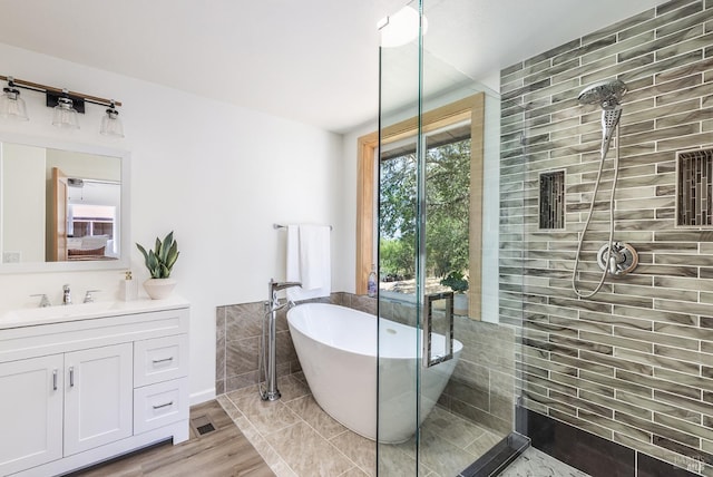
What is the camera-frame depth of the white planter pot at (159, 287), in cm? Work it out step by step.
Opposite edges: (143, 284), (175, 284)
Physical size across the view ~ 21.7 cm
Apparent size = 175 - 143 = 32 px
Focal length ~ 320 px
Distance from the camera = focal length * physical size / apparent size = 320 * 21.7 / 32 = 217.0 cm
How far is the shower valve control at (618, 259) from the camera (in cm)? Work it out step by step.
Opposite edges: (596, 258), (639, 258)
Physical size across the view ~ 21.0 cm
Apparent size = 639 - 596 = 43 px
Distance from the camera = focal length * physical size / apparent size = 320 * 21.0 / 43 = 156.3 cm
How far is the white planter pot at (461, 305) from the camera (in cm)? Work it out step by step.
Opposite edges: (461, 293), (461, 316)
Physical size across the view ~ 12.2 cm
Apparent size = 316 - 293 = 23 px
Distance from the camera = focal length * physical size / apparent size = 320 * 12.2 / 23 = 169.7 cm
